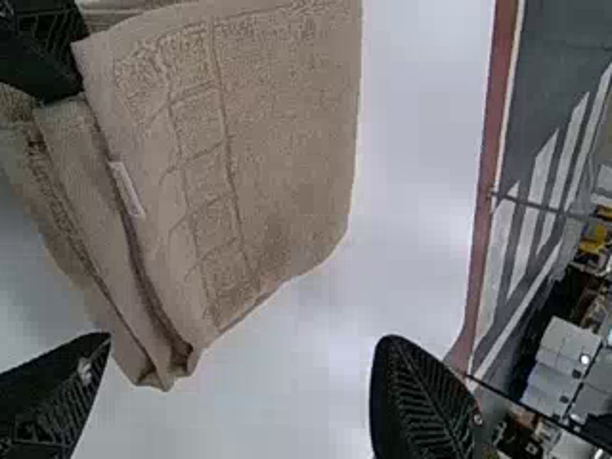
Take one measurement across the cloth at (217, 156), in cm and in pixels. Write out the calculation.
Real size ≈ 20.1 cm
Edges: (53, 256), (358, 72)
Size in pixels = √((358 − 53)² + (256 − 72)²) = 356 px
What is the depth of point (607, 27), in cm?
411.5
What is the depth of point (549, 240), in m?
5.74
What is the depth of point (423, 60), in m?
0.39
